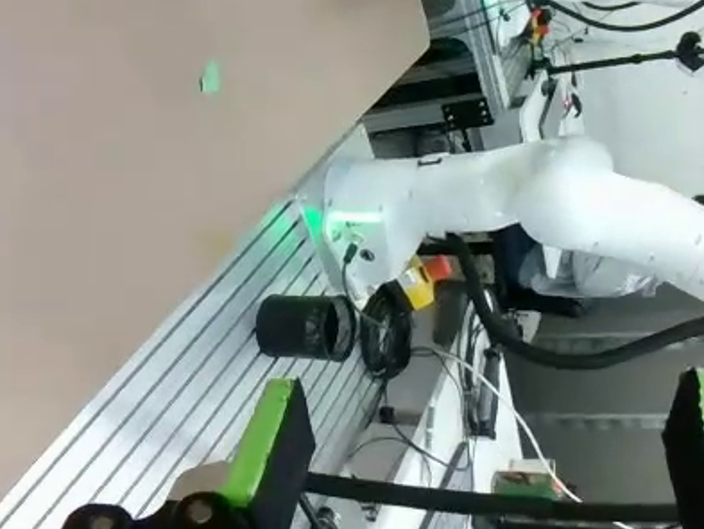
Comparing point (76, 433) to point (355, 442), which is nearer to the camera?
point (76, 433)

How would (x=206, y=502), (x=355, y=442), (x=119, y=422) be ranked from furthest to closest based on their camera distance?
(x=355, y=442)
(x=119, y=422)
(x=206, y=502)

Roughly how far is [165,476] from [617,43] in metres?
2.938

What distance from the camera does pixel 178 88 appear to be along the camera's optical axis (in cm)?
47.7

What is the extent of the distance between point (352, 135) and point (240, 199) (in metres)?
0.468

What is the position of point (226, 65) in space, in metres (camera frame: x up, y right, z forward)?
(0.170, -0.107, 0.530)

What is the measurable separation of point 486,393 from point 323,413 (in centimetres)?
38.2

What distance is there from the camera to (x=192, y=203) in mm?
498

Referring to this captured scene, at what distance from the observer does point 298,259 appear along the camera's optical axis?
87.4cm

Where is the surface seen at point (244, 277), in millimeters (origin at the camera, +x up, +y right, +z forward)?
(-16, -130, 780)

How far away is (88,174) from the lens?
40.4 centimetres

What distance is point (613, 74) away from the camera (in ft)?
10.415

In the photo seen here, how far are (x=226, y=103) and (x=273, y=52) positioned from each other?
0.092 meters

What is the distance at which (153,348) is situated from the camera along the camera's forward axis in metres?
0.642

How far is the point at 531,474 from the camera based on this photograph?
4.316 feet

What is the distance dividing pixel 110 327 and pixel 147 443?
0.259 meters

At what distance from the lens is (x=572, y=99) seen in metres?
2.468

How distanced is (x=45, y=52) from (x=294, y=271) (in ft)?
1.757

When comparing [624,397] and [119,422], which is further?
[624,397]

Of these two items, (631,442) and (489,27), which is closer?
(489,27)

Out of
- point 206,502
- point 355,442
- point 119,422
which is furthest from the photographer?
point 355,442

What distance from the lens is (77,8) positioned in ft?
1.269

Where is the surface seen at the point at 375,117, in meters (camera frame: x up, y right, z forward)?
(0.472, 0.077, 2.055)
